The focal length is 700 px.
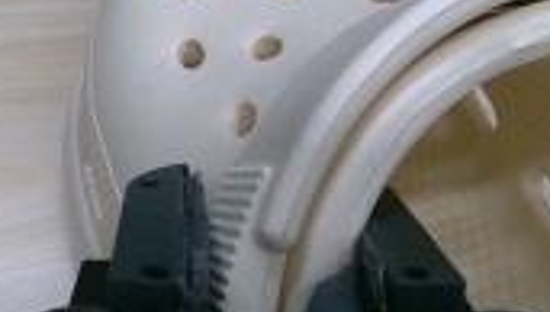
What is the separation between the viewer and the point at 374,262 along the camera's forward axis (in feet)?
0.269

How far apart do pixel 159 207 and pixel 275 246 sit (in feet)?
0.060

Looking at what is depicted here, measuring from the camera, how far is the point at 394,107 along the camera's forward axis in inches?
3.42

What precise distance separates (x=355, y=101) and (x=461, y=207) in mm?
98

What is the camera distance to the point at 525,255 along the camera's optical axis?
17.2 centimetres

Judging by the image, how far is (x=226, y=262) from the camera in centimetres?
8.6

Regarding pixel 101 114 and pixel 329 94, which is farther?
pixel 101 114

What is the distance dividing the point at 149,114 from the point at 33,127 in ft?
0.247

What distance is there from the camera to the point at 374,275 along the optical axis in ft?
0.267

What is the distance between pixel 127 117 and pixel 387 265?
0.259ft

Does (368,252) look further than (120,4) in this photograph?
No

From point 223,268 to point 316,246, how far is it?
0.46 inches

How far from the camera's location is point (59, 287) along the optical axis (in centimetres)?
16.9

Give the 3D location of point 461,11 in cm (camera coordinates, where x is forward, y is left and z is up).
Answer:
(9.0, -2.2, 1.8)

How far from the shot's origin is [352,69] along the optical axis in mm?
86

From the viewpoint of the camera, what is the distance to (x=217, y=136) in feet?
0.418

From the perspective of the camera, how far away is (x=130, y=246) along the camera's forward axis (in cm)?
8.2

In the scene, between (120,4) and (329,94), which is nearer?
(329,94)

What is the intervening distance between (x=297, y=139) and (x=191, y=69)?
64 millimetres

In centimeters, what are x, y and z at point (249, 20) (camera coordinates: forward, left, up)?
(14.8, 0.6, 2.8)

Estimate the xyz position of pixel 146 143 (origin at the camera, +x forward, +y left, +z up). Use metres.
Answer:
(0.136, 0.026, 0.002)
